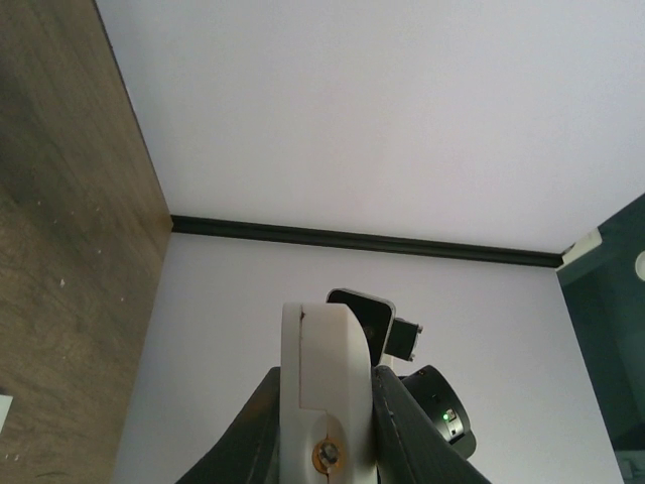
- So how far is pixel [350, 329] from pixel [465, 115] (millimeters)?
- Estimated: 623 mm.
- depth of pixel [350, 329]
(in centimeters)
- About 7.8 cm.
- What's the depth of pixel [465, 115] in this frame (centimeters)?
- Maybe 61.9 cm.
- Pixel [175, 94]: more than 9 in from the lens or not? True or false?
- True
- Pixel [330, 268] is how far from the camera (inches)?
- That's 35.2 in.
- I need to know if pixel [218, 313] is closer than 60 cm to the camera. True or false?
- False
